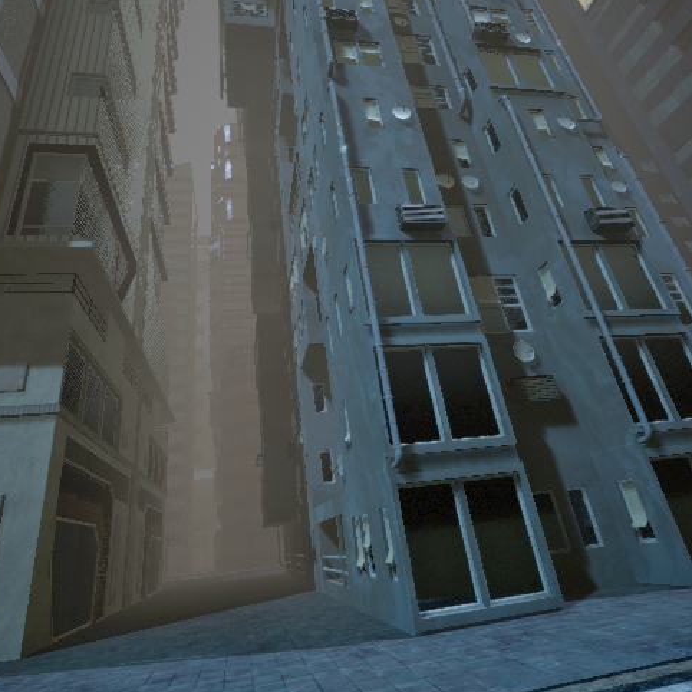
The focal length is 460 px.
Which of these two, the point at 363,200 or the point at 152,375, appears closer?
the point at 363,200

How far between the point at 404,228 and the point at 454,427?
5302 mm

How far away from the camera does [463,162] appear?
16.3 m

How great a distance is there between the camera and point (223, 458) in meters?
58.2

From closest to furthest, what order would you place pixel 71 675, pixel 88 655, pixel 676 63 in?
pixel 71 675
pixel 88 655
pixel 676 63

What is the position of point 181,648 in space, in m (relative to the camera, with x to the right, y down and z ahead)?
(-3.56, 6.43, 10.32)

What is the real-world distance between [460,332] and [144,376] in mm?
22265

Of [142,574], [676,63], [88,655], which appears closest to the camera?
[88,655]

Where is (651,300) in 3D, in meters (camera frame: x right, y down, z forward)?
(8.57, -1.34, 13.29)

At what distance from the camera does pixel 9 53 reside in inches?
655

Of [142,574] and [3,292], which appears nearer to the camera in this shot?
[3,292]

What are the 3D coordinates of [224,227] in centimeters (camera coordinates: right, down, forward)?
(-2049, -2014, 7498)

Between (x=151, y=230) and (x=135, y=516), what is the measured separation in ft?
63.5

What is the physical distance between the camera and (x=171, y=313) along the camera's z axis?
74.8 meters

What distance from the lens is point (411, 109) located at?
14386 millimetres

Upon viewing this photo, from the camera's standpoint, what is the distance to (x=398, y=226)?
40.5 feet

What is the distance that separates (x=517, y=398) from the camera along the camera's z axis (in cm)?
1242

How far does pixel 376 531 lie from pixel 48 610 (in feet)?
32.7

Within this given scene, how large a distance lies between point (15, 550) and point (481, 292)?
14.8 m

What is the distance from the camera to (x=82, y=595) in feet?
53.6

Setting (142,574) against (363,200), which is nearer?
(363,200)

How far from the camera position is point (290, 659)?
8.07 metres

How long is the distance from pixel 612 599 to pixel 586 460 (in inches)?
136
